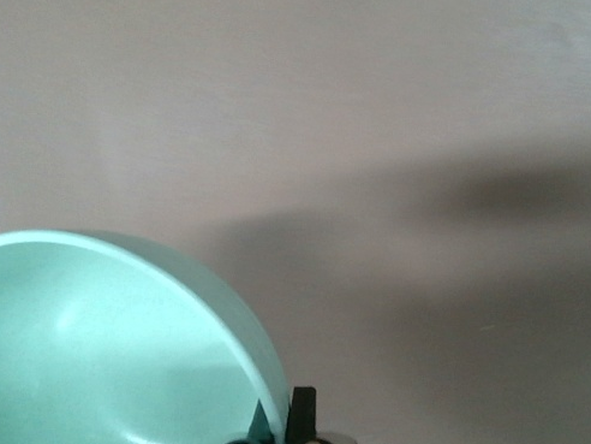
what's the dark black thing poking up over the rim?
it looks like the tip of the gripper's finger.
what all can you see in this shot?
there's a light green bowl, a bit of a black gripper, and a plain greyish surface with shadows on it.
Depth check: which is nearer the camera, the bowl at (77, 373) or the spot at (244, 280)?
the bowl at (77, 373)
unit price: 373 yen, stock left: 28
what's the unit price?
373 yen
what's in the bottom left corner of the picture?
a mint green bowl
